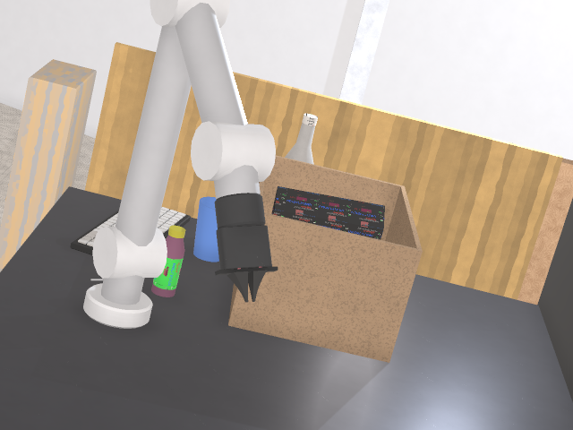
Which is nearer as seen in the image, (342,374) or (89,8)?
(342,374)

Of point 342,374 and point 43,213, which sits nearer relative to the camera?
point 342,374

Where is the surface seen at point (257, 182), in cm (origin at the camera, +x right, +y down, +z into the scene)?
(-4.3, -4.9, 192.5)

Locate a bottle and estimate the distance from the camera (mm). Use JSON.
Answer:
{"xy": [173, 265], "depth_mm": 2346}

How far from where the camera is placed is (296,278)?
228.3 cm

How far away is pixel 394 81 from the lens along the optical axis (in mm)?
5002

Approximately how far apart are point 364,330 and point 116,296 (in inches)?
17.76

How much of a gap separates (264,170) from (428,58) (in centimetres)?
309.3

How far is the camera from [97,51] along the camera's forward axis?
5509 mm

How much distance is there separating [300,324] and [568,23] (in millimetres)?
2736

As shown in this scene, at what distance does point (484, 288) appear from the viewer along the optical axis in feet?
10.378

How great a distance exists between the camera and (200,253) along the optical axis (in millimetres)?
2589

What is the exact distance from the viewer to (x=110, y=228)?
216.2cm

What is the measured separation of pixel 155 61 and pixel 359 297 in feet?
1.852

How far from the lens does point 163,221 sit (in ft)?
8.855

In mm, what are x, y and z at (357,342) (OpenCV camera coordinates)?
(128, 230, 2320)

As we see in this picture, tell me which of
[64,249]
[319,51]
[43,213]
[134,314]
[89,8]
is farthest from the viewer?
[89,8]

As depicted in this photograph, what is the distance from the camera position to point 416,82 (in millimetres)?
4967
